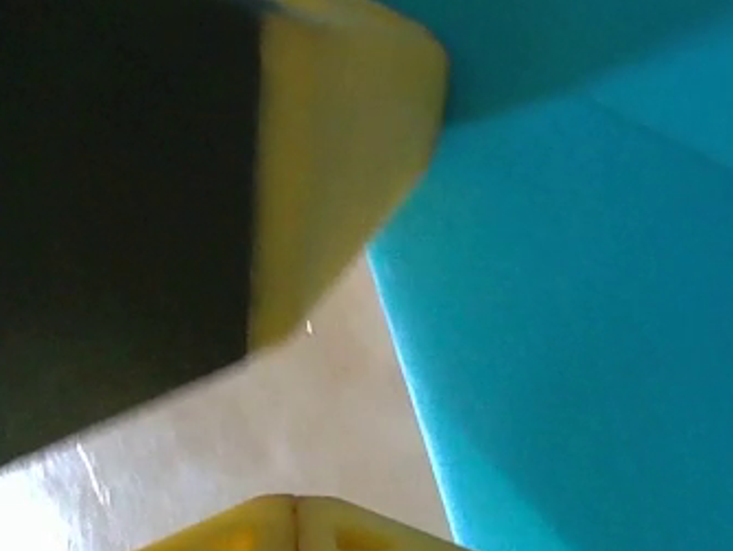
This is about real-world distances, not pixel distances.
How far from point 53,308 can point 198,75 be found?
0.025 meters

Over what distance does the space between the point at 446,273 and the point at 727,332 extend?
0.034 metres

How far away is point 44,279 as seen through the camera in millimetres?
74

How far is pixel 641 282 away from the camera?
0.326ft

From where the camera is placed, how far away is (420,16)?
10.8 cm

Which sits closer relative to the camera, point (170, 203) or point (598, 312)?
point (170, 203)

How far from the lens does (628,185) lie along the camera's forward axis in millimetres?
98

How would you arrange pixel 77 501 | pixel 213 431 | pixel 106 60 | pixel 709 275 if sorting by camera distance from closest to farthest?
1. pixel 106 60
2. pixel 709 275
3. pixel 213 431
4. pixel 77 501

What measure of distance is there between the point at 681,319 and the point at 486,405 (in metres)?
0.028

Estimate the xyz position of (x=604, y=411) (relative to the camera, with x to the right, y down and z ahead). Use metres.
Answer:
(0.028, 0.016, 0.105)

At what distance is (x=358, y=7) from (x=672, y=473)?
6.3cm

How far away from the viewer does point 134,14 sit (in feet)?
0.212

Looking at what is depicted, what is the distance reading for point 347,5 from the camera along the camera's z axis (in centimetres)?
9.0

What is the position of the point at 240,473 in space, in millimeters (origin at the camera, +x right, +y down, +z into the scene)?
(-21, 33, 145)

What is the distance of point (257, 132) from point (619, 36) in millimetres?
45

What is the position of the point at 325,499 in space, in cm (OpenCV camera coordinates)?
(-0.4, 2.3, 9.0)

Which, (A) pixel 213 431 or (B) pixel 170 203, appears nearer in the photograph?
(B) pixel 170 203

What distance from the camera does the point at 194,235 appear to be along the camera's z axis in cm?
7.7

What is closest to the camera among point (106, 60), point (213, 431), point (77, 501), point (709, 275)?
point (106, 60)

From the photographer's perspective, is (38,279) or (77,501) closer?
(38,279)

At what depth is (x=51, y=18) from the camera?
6.2 centimetres

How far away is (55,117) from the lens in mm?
66
